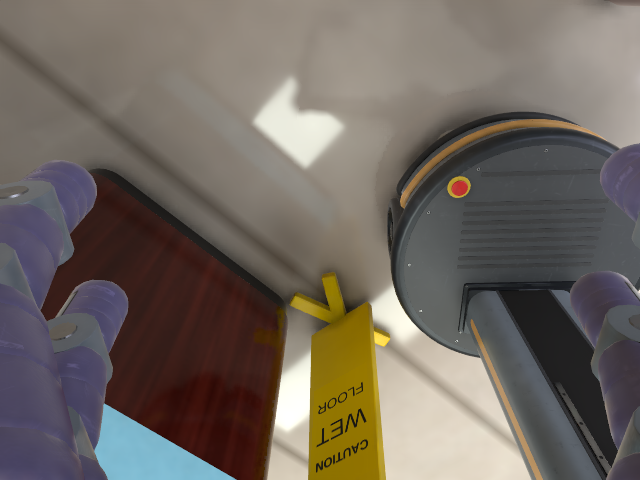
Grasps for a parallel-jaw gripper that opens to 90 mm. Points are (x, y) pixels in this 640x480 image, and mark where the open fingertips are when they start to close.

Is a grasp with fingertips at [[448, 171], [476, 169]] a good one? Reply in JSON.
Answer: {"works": false, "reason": "misses"}

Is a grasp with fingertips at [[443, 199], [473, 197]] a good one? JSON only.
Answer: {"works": false, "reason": "slips"}

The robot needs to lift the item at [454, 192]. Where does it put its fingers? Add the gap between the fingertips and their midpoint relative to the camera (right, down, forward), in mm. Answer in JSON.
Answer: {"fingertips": [[447, 187], [471, 187]], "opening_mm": 48, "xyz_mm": [290, -109, 956]}

